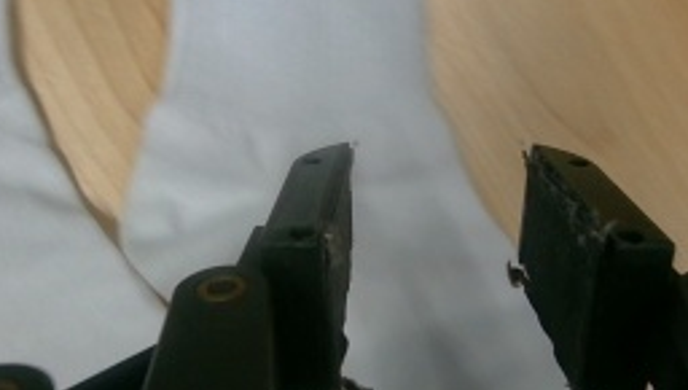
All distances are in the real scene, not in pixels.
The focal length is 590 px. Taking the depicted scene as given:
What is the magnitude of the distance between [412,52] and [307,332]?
108 millimetres

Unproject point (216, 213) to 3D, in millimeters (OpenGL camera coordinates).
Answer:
(-34, -5, -159)

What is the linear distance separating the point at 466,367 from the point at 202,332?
0.112 meters

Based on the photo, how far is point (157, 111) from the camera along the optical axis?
0.525 ft

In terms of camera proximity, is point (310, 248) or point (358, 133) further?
point (358, 133)

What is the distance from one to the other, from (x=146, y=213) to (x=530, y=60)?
4.56 inches

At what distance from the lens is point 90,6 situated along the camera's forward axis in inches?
6.33

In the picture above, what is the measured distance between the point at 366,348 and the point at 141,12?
0.110 metres

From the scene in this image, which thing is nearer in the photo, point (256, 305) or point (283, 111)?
point (256, 305)

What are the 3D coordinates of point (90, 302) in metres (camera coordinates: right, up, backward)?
(-0.064, -0.027, -0.154)

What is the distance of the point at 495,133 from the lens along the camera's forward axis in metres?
0.165

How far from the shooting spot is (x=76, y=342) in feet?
0.501

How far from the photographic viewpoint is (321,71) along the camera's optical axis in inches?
6.43

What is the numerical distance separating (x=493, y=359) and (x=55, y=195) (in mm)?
124

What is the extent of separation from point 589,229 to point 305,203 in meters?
0.039

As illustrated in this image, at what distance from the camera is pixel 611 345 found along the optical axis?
75 mm

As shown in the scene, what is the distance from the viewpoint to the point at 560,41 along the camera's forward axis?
6.61 inches

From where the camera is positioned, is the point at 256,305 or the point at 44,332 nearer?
the point at 256,305

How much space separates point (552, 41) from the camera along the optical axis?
0.168 metres

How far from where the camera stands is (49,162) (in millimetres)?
156

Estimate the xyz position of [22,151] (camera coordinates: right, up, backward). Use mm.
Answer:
(-83, 11, -155)
